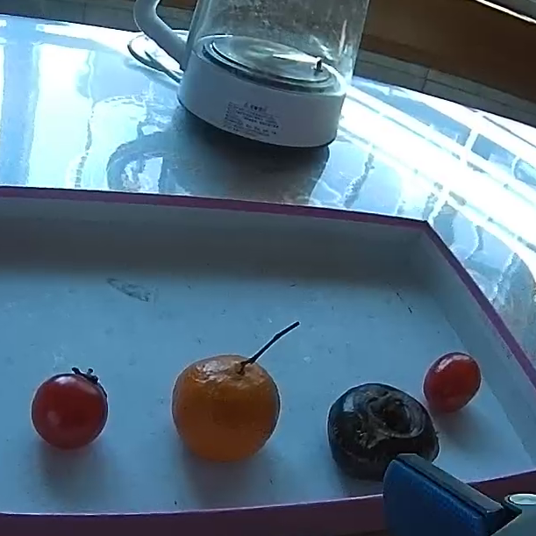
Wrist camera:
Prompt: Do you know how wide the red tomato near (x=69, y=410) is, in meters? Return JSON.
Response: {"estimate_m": 0.029}

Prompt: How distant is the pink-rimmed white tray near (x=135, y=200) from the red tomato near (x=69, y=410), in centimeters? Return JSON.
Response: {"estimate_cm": 14.5}

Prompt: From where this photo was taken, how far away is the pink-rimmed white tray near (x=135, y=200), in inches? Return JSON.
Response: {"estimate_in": 13.5}

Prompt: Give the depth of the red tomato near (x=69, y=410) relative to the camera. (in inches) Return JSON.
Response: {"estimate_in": 9.2}

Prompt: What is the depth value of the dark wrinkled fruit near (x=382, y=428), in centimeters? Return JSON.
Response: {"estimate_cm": 25.2}

